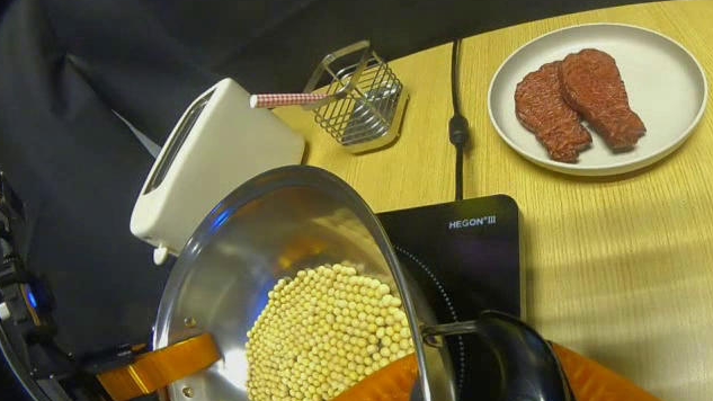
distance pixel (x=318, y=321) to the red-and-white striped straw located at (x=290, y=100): 24.2 centimeters
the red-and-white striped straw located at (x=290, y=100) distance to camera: 35.2 centimeters
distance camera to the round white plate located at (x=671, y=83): 20.6 centimeters
